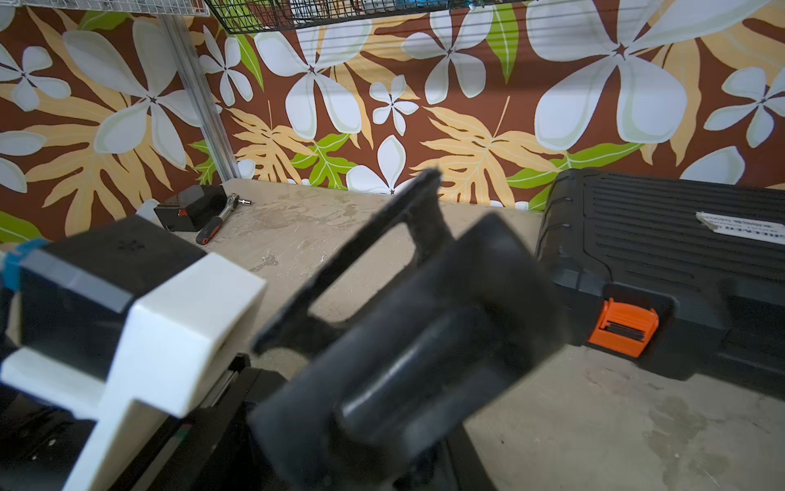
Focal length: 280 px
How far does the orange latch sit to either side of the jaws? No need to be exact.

right 19 cm

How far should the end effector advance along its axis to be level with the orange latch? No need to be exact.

11 cm

